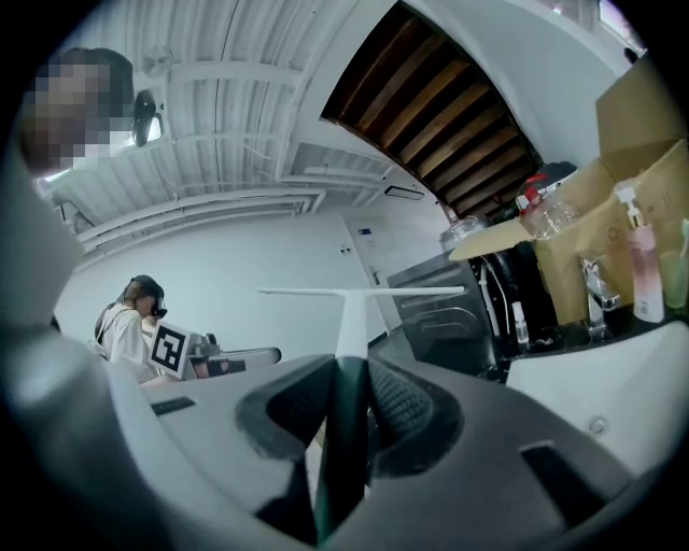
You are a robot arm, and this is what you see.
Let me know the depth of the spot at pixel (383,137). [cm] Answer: Somewhere near 139.6 centimetres.
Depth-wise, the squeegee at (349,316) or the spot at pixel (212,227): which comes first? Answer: Looks like the squeegee at (349,316).
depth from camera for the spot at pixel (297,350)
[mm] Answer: It's roughly 1777 millimetres from the lens.
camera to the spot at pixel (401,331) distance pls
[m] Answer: 2.366 metres from the camera.
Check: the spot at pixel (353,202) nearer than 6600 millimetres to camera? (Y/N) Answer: Y
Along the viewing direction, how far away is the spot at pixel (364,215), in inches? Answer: I'd say 118.0 inches.
